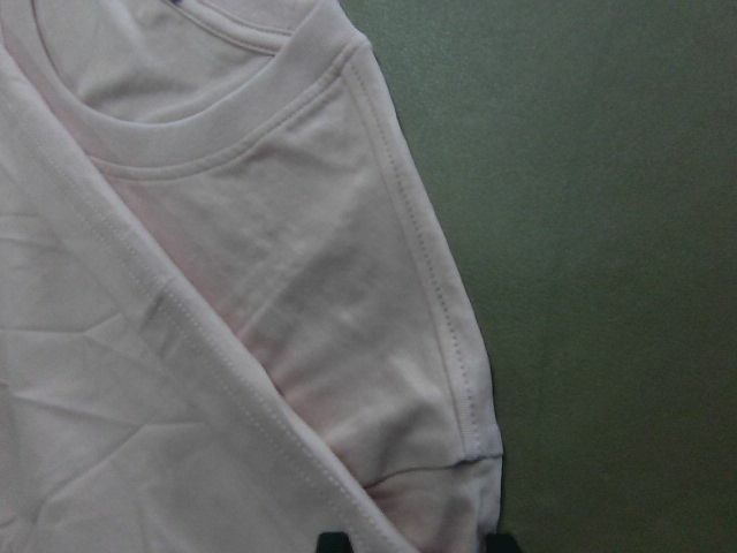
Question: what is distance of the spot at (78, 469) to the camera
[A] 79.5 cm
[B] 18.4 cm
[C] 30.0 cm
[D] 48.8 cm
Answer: [B] 18.4 cm

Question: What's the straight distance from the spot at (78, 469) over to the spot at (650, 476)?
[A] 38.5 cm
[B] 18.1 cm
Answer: [B] 18.1 cm

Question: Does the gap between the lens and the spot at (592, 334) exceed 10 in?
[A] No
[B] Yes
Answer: [A] No

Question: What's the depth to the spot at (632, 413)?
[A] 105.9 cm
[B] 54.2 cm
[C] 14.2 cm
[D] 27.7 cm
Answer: [C] 14.2 cm

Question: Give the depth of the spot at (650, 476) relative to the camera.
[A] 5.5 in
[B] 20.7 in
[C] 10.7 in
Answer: [A] 5.5 in

